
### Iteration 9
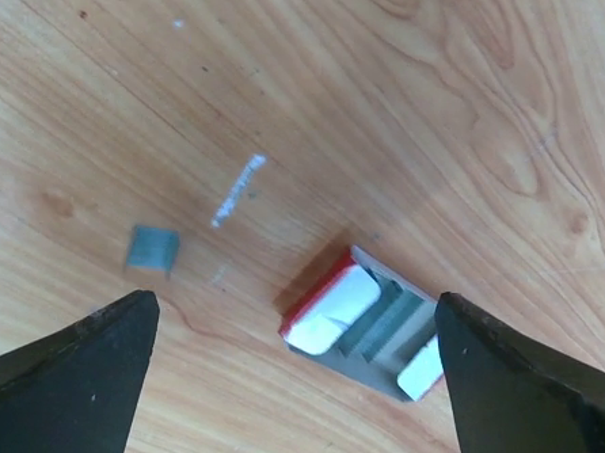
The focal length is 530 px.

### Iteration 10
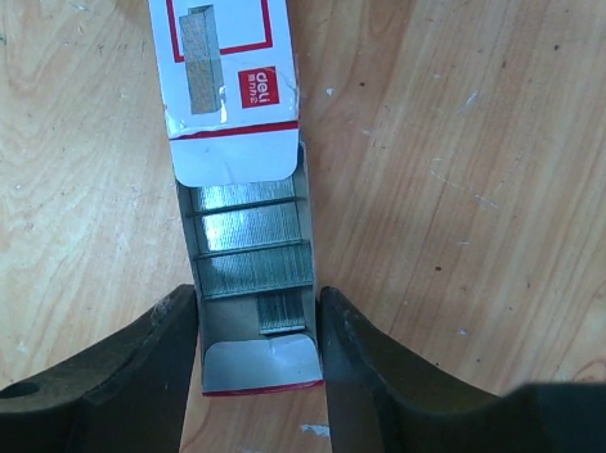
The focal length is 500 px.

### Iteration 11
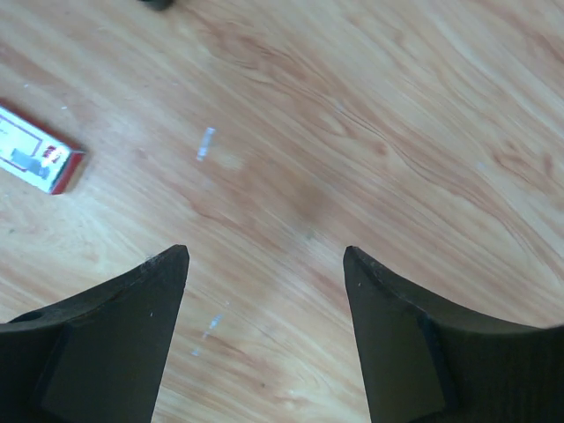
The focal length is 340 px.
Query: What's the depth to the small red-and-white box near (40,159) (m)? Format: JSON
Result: {"estimate_m": 0.237}
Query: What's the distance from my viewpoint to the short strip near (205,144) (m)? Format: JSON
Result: {"estimate_m": 0.258}
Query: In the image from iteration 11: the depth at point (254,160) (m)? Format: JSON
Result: {"estimate_m": 0.263}
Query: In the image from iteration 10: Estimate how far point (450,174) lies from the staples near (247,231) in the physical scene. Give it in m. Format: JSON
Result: {"estimate_m": 0.061}
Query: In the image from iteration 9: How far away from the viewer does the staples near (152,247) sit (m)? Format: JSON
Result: {"estimate_m": 0.156}
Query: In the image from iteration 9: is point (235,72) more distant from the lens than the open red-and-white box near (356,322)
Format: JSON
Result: {"estimate": false}
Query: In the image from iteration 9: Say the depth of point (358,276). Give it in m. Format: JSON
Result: {"estimate_m": 0.166}
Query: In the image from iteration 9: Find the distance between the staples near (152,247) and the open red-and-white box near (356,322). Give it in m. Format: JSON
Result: {"estimate_m": 0.074}
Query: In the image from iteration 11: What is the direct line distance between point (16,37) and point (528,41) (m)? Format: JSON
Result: {"estimate_m": 0.378}
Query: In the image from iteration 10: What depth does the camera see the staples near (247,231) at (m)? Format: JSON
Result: {"estimate_m": 0.143}
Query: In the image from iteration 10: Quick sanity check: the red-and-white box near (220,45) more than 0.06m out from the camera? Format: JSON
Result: {"estimate": true}
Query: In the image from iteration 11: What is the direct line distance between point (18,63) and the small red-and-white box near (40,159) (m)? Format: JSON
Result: {"estimate_m": 0.071}
